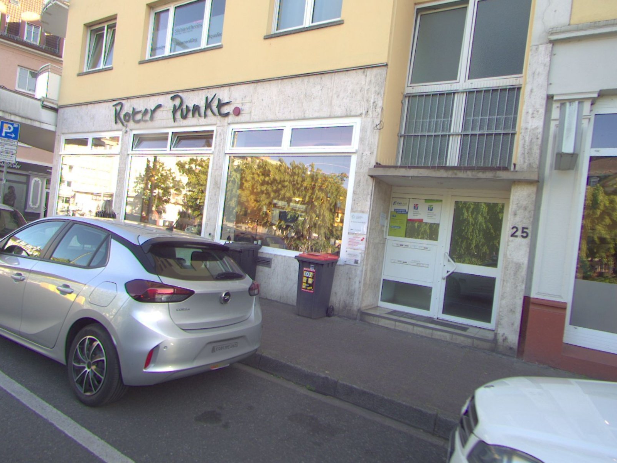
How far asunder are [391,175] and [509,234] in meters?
2.15

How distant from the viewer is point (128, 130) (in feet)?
34.3

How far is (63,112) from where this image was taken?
40.7 ft

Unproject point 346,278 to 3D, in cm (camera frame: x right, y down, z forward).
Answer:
(68, 82, 676)

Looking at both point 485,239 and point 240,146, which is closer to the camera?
point 485,239

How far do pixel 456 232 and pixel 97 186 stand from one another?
12.2 meters

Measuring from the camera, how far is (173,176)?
67.9 feet

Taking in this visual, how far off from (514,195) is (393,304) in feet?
9.11

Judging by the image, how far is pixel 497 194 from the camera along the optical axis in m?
6.39

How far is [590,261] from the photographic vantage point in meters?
5.13

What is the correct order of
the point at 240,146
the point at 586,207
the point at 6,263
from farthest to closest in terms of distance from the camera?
the point at 240,146
the point at 586,207
the point at 6,263

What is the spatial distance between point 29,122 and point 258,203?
7.69 meters

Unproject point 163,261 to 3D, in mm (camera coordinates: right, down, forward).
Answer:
(-1224, 249, 3240)

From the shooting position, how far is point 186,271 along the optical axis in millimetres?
3312

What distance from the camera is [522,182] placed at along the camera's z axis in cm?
541

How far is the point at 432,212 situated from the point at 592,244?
2.47 meters

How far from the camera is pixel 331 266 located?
22.2 feet

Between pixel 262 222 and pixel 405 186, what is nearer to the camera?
pixel 405 186

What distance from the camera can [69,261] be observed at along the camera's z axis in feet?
11.6

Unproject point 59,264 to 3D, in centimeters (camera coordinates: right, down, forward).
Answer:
(-223, 28, 344)

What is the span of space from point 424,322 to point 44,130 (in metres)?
13.1

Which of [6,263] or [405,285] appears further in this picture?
[405,285]

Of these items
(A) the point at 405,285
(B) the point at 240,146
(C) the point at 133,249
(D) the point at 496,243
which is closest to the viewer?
(C) the point at 133,249
